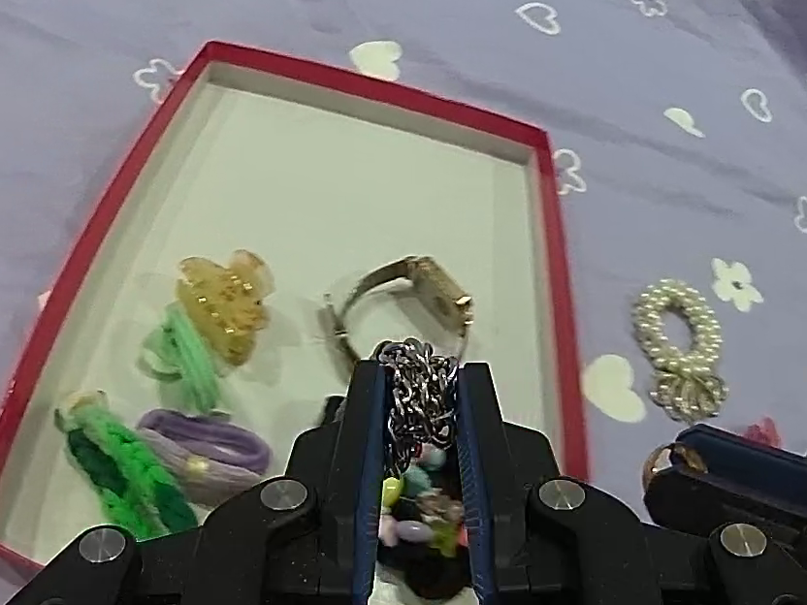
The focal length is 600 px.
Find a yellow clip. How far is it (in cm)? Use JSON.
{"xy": [228, 303], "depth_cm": 22.2}
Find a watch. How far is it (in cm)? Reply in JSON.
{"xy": [417, 284], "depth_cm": 27.1}
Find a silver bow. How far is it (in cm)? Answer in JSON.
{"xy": [680, 342], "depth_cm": 30.7}
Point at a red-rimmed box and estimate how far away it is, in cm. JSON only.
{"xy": [548, 211], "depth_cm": 31.8}
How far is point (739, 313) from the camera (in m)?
0.337
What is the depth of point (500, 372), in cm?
26.4
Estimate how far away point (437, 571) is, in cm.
18.1
